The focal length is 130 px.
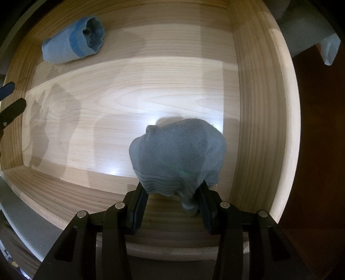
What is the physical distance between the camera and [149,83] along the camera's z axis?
6.24 inches

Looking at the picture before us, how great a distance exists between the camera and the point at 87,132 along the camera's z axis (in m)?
0.17

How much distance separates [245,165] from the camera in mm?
137

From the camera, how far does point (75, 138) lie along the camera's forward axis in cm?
17.3

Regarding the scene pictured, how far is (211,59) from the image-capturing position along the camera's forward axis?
0.15 m

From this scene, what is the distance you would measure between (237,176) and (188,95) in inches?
4.92

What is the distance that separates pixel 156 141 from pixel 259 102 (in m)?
0.11

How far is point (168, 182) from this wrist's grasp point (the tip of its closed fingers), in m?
0.04

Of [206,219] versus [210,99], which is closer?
[206,219]

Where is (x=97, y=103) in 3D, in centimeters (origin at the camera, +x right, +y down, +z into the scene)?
(-10.5, -6.1, 16.5)

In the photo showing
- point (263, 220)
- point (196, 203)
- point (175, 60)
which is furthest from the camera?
point (175, 60)

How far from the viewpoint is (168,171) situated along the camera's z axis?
0.09 m

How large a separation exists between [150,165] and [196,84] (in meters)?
0.12

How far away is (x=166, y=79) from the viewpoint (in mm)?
157

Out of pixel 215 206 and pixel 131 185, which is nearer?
pixel 215 206

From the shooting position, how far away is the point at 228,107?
156mm

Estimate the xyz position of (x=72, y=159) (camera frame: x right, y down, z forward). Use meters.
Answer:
(-0.163, 0.024, 0.178)

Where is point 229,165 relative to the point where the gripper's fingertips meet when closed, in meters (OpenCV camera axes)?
(0.080, -0.010, 0.036)

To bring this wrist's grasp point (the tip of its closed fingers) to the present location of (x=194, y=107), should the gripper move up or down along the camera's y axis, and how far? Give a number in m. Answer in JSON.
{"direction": "up", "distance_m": 0.084}

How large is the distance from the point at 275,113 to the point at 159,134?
9.8 cm

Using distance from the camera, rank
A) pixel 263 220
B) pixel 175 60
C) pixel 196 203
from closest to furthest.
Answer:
pixel 263 220 → pixel 196 203 → pixel 175 60

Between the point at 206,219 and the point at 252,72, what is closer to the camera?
the point at 206,219

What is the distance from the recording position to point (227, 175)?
16.7 centimetres

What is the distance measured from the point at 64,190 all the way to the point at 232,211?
8.91 inches

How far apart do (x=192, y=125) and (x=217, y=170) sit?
4.1 centimetres

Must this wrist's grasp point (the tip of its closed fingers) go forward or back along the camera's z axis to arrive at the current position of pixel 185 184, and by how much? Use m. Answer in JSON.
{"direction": "back", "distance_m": 0.037}

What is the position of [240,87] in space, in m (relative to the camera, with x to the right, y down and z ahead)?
(0.097, -0.079, 0.149)
